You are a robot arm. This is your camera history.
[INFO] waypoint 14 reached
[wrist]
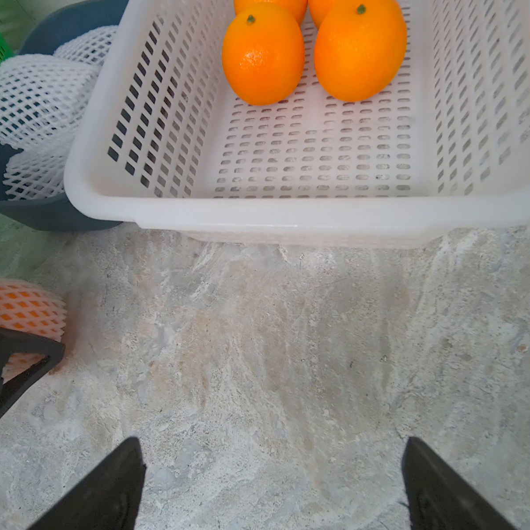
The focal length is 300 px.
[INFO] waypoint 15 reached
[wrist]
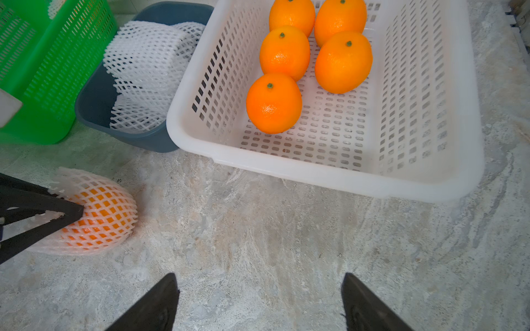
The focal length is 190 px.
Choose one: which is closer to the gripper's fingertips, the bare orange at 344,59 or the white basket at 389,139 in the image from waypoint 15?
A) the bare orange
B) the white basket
B) the white basket
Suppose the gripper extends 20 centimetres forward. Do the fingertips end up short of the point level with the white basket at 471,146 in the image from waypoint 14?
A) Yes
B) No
B) No
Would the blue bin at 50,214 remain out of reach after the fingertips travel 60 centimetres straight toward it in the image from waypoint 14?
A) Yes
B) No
B) No
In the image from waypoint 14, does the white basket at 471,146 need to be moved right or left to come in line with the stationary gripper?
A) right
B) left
B) left
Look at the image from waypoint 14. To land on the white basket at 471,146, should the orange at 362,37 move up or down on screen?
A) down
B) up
A) down
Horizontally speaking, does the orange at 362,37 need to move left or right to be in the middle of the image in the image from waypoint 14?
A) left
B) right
A) left
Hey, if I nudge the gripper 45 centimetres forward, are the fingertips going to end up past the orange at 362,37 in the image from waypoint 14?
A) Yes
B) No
A) Yes
